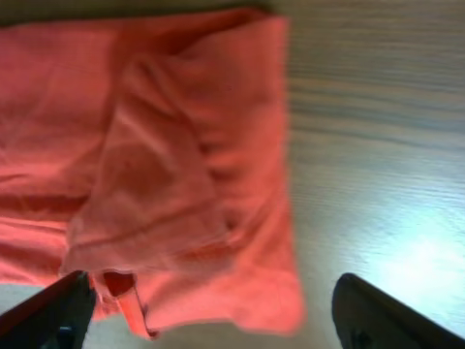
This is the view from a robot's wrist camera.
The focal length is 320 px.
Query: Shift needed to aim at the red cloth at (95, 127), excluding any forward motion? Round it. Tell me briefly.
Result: 7 cm left and 2 cm up, roughly.
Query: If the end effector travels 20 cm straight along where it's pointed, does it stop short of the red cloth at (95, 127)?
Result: no
